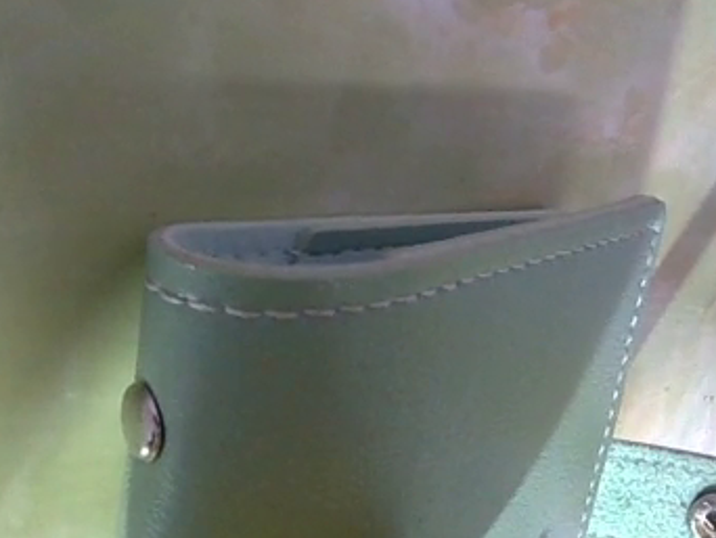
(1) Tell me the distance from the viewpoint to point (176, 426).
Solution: 0.067 metres
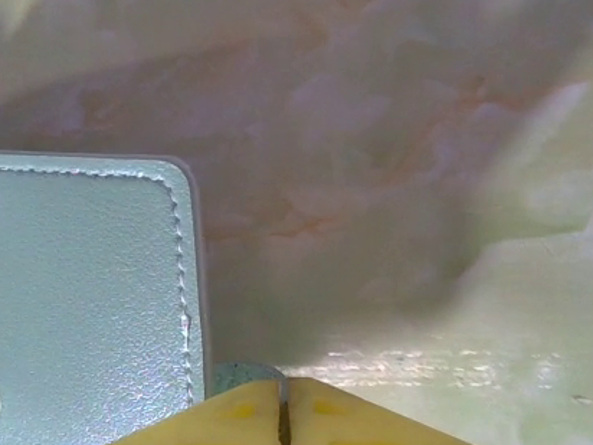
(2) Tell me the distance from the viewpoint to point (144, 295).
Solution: 0.115 metres
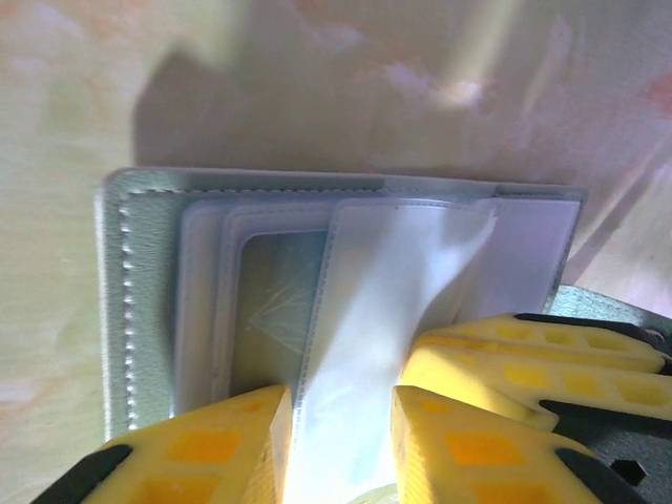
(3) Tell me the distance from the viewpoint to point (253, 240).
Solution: 0.077 metres
